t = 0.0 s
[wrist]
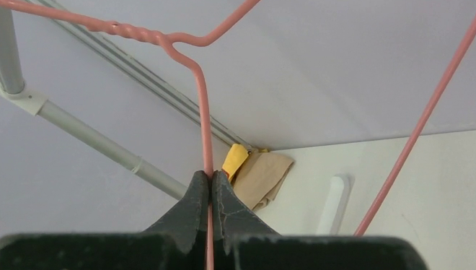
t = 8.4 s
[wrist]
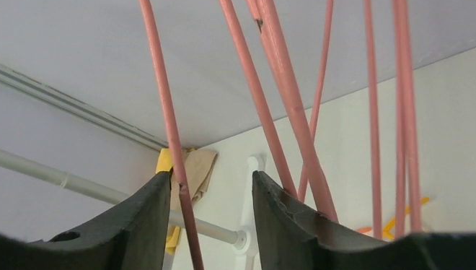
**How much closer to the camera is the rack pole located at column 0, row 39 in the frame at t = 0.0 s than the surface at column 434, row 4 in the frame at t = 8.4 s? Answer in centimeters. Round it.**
23

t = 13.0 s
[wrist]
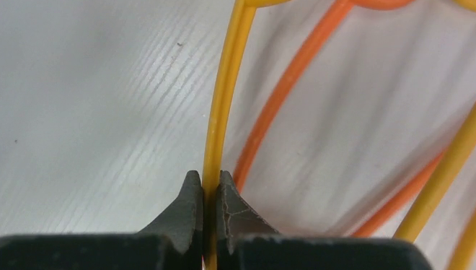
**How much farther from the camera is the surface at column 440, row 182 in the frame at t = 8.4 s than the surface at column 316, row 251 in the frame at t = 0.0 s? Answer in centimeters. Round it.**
40

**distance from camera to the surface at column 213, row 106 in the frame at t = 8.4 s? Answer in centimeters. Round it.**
72

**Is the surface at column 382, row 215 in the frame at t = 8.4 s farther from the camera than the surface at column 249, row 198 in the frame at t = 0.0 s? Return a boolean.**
False

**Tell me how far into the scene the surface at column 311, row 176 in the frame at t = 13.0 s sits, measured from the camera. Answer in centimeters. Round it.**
17

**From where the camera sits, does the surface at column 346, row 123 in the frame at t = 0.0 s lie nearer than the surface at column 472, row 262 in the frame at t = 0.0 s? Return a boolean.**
False

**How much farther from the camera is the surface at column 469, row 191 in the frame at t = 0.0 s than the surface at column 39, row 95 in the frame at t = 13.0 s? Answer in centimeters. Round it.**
29

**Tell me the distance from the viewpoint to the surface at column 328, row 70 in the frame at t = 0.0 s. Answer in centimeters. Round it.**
52

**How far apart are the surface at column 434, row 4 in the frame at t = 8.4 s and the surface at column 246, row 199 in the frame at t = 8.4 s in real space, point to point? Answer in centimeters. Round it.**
45

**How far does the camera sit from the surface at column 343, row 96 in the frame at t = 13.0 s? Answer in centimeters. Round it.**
16

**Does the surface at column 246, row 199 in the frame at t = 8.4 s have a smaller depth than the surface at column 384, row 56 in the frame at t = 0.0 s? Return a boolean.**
False

